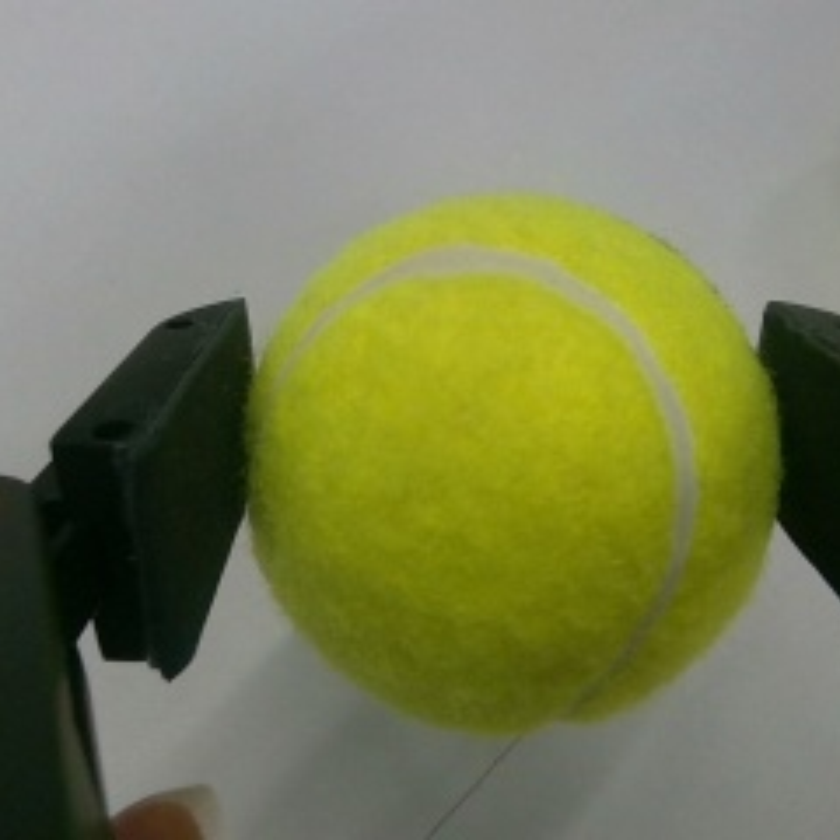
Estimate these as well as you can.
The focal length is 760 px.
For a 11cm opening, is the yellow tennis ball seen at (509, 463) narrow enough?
yes
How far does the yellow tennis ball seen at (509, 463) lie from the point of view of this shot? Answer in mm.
It's about 80mm away.
